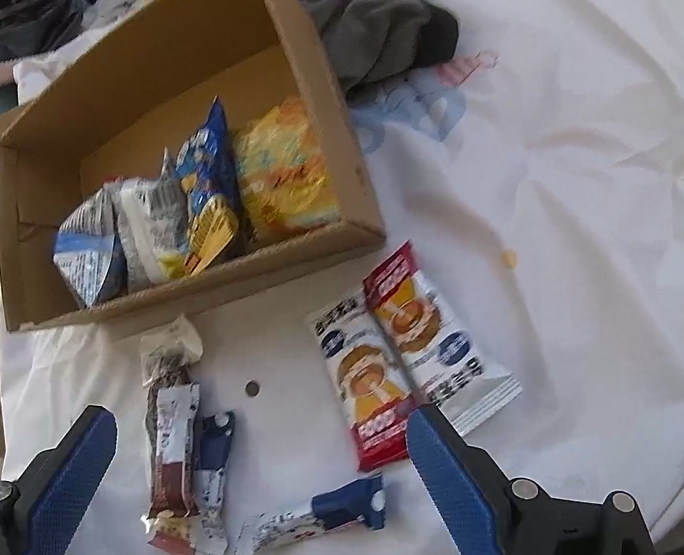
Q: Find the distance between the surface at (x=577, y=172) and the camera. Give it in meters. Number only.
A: 0.205
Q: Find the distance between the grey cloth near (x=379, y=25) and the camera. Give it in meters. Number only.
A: 0.254
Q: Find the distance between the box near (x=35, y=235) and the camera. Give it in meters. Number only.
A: 0.271
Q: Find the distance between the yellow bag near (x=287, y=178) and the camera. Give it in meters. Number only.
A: 0.234
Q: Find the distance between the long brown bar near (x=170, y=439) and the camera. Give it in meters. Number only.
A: 0.201
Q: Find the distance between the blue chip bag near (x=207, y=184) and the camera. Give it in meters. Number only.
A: 0.219
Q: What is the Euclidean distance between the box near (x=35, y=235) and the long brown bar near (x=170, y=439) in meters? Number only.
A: 0.231
